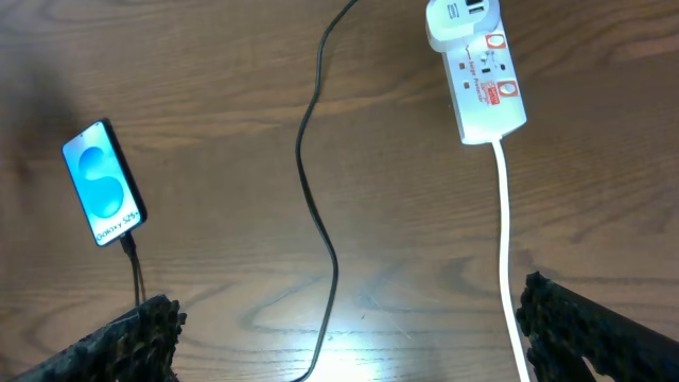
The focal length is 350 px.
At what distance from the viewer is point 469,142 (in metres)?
0.370

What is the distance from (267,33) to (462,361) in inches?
17.36

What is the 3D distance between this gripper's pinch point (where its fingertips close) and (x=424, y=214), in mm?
295

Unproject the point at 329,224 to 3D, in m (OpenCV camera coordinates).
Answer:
(-0.008, 0.040, 0.391)

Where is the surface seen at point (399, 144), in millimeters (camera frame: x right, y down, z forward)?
(71, -50, 389)

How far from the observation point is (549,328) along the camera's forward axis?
0.079 meters

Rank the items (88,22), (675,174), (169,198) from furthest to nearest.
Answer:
(88,22), (169,198), (675,174)

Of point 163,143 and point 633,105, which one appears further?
point 163,143

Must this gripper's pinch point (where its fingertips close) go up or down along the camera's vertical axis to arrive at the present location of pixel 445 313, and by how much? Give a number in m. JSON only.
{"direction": "down", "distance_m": 0.094}

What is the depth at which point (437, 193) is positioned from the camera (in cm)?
37.4

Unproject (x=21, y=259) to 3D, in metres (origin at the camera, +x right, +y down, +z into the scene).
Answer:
(-0.427, 0.095, 0.462)

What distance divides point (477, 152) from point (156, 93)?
41.2 centimetres

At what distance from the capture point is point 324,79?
1.365 ft

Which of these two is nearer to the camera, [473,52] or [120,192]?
[473,52]

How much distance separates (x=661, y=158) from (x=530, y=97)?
0.136 meters

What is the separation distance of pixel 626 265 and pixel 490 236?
0.127 meters

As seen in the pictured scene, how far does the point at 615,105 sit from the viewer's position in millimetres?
353

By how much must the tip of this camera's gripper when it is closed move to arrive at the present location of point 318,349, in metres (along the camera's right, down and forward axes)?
(-0.019, 0.140, 0.280)

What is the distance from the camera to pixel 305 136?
411mm

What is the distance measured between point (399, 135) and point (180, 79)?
296 millimetres

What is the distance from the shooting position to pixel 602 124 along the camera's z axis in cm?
35.3

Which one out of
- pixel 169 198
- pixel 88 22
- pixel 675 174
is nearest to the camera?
pixel 675 174

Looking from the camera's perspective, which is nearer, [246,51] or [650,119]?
[650,119]

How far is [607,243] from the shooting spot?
33.8 cm

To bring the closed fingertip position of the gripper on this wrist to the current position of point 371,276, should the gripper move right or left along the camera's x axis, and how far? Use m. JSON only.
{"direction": "right", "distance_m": 0.039}

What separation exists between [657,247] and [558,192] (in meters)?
0.100

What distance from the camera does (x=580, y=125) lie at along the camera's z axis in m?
0.357
